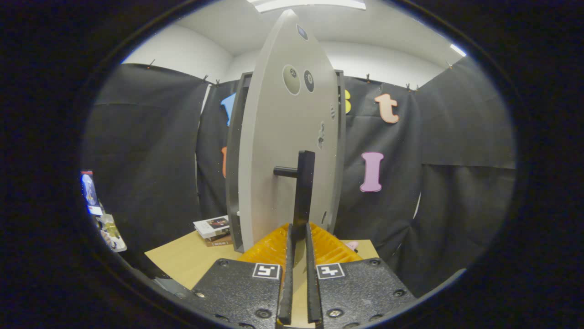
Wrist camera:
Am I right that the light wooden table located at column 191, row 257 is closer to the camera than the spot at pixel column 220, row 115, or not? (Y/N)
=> Y
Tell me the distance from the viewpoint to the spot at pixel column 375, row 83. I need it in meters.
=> 0.842 m, roughly.
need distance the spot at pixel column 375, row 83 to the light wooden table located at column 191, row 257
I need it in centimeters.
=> Estimated: 175.9 cm.
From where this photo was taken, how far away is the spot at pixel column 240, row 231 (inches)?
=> Somewhere near 22.6 in.
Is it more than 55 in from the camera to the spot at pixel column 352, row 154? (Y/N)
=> N
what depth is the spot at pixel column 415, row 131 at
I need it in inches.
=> It's 32.0 in away.
